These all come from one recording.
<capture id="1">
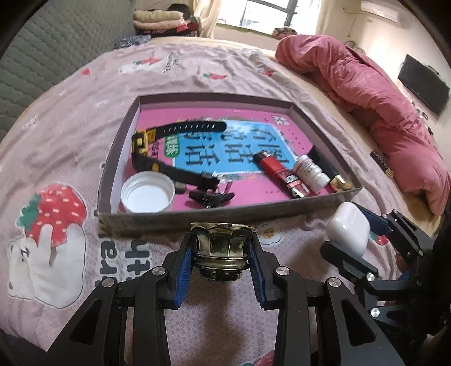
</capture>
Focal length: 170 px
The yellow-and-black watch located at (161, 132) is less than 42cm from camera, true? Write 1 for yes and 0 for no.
1
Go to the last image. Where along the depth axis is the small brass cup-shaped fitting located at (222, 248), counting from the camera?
Looking through the camera, the small brass cup-shaped fitting located at (222, 248) is about 9.7cm away.
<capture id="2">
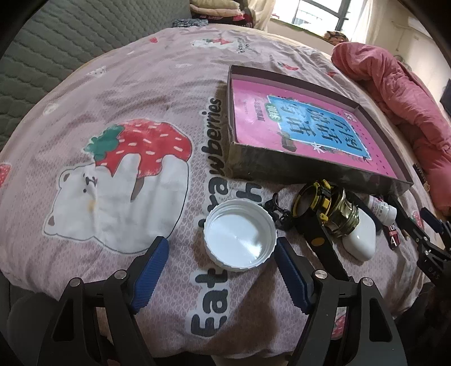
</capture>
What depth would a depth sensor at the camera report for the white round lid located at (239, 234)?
The white round lid located at (239, 234) lies at roughly 12.0cm from the camera.
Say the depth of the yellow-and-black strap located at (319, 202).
The yellow-and-black strap located at (319, 202) sits 11.6cm from the camera.
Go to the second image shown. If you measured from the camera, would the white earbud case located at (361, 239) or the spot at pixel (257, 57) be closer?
Of the white earbud case located at (361, 239) and the spot at pixel (257, 57), the camera is closer to the white earbud case located at (361, 239).
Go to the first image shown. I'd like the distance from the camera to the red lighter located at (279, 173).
Along the camera's viewing axis, the red lighter located at (279, 173) is 19.4cm out.
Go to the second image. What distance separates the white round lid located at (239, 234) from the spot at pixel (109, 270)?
Taking depth into account, the white round lid located at (239, 234) and the spot at pixel (109, 270) are 10.3cm apart.
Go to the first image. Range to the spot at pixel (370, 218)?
Along the camera's viewing axis, the spot at pixel (370, 218) is 12.7cm out.
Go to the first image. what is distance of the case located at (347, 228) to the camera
Relative to the camera, the case located at (347, 228) sits at a depth of 10.8cm.
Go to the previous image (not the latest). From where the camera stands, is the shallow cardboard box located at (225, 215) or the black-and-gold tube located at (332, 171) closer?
Between the shallow cardboard box located at (225, 215) and the black-and-gold tube located at (332, 171), the one more in the foreground is the shallow cardboard box.
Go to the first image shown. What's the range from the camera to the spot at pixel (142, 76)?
In camera coordinates, the spot at pixel (142, 76) has a depth of 35.2cm.
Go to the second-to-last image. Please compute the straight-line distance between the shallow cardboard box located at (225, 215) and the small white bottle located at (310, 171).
The shallow cardboard box located at (225, 215) and the small white bottle located at (310, 171) are 12.1cm apart.
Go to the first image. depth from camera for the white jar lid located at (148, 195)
The range from the camera to the white jar lid located at (148, 195) is 14.8cm.
